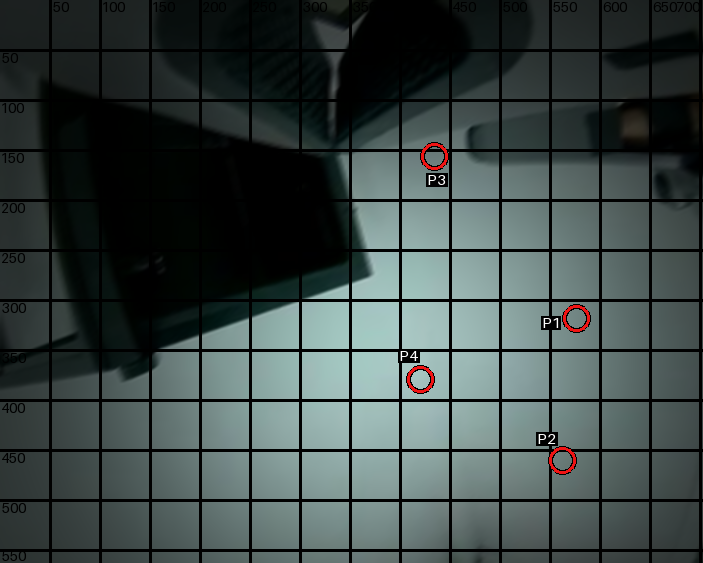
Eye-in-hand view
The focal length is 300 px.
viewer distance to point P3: 98.3 cm
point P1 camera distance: 78.7 cm
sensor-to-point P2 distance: 86.5 cm
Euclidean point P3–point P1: 66.8 cm
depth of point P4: 111.2 cm
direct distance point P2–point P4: 60.4 cm
